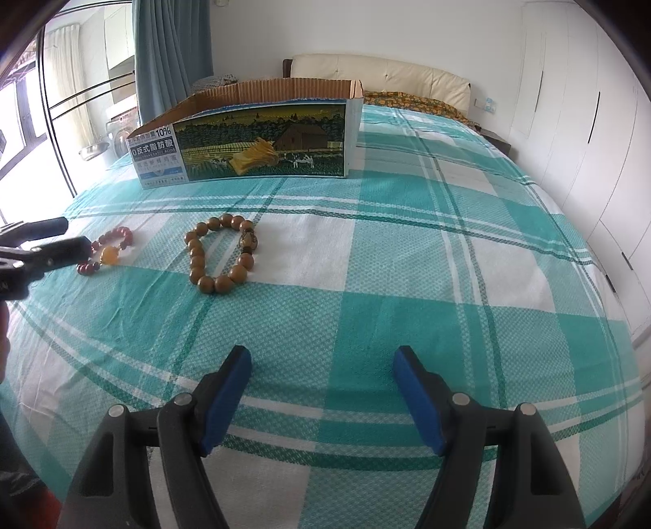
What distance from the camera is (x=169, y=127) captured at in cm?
19.5

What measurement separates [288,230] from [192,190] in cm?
14.6

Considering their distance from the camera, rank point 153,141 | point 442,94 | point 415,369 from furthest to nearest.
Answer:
point 442,94
point 153,141
point 415,369

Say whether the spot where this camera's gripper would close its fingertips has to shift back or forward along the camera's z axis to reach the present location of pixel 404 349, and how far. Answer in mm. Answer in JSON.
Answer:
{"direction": "back", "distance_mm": 23}

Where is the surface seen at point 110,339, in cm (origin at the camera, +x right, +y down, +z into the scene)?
(-14.2, 3.9, 12.1)

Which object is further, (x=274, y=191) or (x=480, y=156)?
(x=480, y=156)

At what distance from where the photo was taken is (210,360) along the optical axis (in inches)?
4.66

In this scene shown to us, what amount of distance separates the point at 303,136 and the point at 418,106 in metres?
2.041

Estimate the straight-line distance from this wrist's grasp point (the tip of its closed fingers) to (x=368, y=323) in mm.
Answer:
29

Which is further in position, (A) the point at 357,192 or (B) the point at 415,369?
(A) the point at 357,192

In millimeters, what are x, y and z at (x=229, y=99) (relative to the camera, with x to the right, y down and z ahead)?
(-156, -312, 323)

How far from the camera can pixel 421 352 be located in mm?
121

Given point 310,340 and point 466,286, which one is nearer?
point 310,340

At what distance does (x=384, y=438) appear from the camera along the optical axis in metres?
0.094

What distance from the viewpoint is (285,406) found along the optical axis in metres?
0.104

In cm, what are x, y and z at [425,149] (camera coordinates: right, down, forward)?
(15.8, -20.0, 31.8)

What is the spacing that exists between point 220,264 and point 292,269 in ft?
0.171

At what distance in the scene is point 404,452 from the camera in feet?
0.289

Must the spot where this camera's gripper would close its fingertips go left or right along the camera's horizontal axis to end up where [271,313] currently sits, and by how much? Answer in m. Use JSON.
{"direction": "left", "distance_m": 0.029}

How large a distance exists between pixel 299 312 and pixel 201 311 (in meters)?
0.060

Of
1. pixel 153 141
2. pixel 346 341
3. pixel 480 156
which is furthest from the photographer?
pixel 480 156

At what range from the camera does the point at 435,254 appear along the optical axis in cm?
16.9

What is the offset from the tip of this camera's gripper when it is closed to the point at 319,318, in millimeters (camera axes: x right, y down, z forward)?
(-2, -16, 7)

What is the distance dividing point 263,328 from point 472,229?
19.2 centimetres

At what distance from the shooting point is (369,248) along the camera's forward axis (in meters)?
0.174

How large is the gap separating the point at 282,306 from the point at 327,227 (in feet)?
0.254

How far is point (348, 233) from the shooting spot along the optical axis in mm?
184
